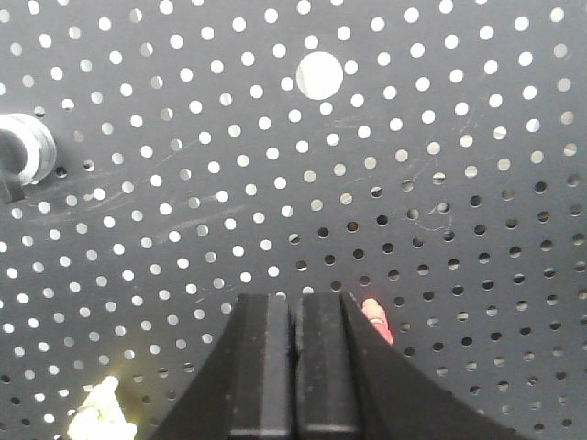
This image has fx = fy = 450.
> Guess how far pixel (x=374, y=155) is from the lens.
about 9 inches
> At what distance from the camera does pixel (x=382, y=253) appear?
about 10 inches
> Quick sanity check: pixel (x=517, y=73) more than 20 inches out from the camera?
nope
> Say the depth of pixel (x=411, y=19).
about 9 inches
